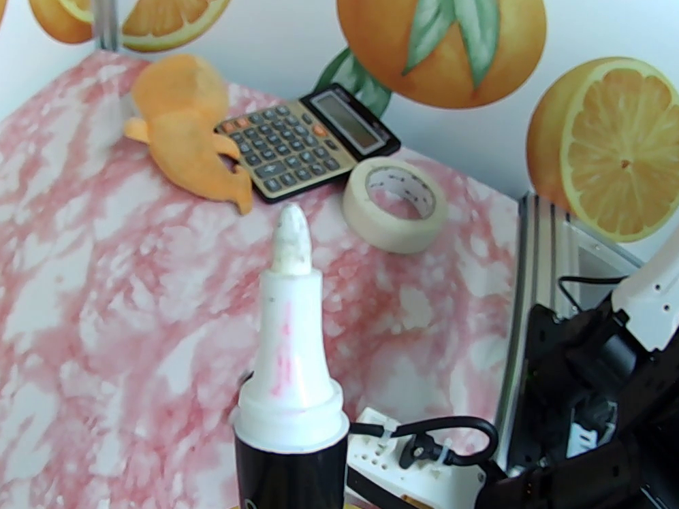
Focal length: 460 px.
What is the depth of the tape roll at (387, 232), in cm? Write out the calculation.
Actual size ≈ 11.1 cm
Edges: (346, 185), (441, 227)
Apparent size = √((441 − 346)² + (227 − 185)²) = 104 px
Depth = focal length × actual size ÷ apparent size = 460 × 11.1 ÷ 104 = 49.1 cm
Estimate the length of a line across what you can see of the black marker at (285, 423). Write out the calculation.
Actual size ≈ 1.5 cm
Edges: (233, 423), (349, 423)
Apparent size = 349 − 233 = 116 px
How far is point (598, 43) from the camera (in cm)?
38.7
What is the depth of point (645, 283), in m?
0.266
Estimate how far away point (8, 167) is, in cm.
46.3
